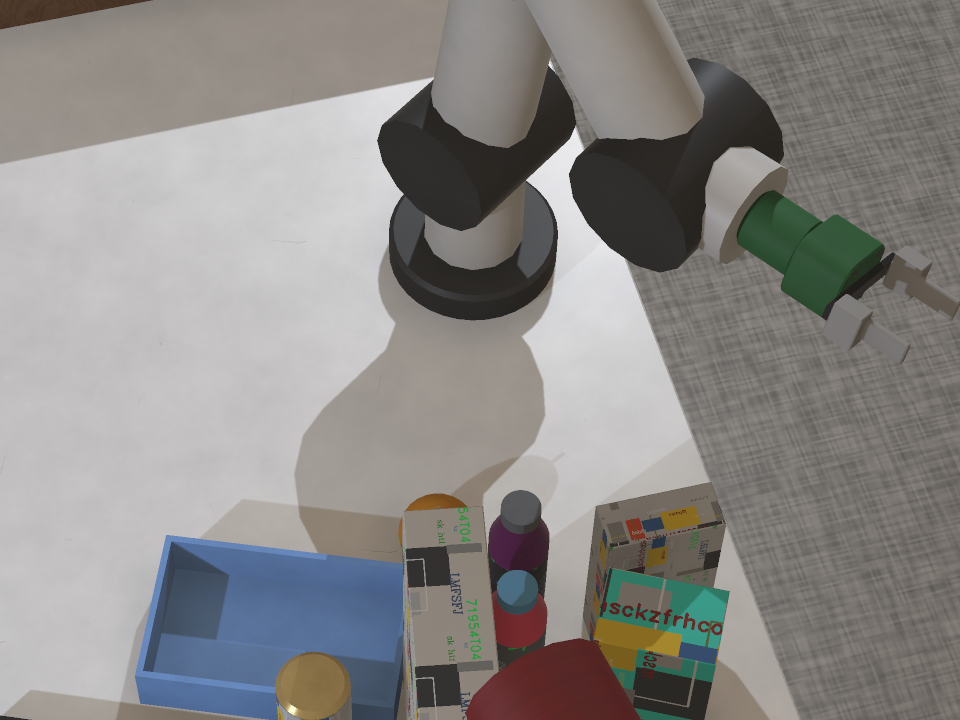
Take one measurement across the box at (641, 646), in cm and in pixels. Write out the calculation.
Real span ~ 8.6 cm
Opposite edges: (594, 637), (716, 661)
Span in pixels = sqrt((716 - 594)**2 + (661 - 637)**2) = 124 px
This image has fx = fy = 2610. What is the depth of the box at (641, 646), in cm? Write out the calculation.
Depth = focal length * real span / span in pixels = 2610 * 8.6 / 124 = 181.0 cm
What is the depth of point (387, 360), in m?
2.145
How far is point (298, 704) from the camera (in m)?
1.823
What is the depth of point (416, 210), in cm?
218.7
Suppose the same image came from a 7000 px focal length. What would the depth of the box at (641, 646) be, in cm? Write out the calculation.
Depth = focal length * real span / span in pixels = 7000 * 8.6 / 124 = 485.5 cm
